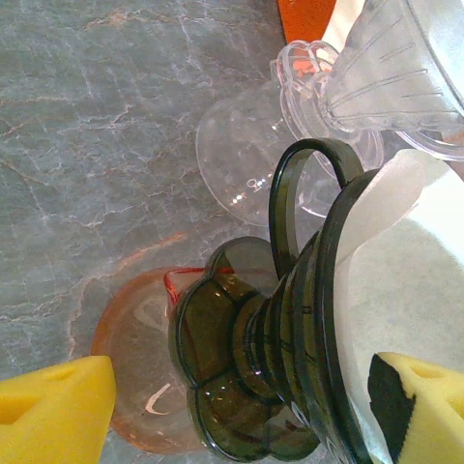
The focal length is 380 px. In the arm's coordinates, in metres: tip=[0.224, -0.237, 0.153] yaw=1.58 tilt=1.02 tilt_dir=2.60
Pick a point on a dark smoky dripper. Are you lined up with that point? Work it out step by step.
Dark smoky dripper: pixel (299, 338)
Where the gripper would land if lowered vertically: (67, 375)
Offset right in the image ≈ 0.013 m
Offset up in the image ≈ 0.008 m
Image right, in the arm's axes = (cos(yaw), sin(yaw)) = (cos(1.58), sin(1.58)) = (-0.009, 1.000)
Image up, in the arm's axes = (-sin(yaw), cos(yaw)) = (-1.000, -0.009)
Move = offset right × image right + offset up × image up = 0.013 × (-0.009, 1.000) + 0.008 × (-1.000, -0.009) = (-0.008, 0.013) m
Goal = tip + move = (0.224, -0.237) + (-0.008, 0.013) = (0.216, -0.224) m
Length of the move = √((-0.008)² + 0.013²) = 0.015 m
Lined up (within 0.02 m)? 0.015 < 0.02, so yes
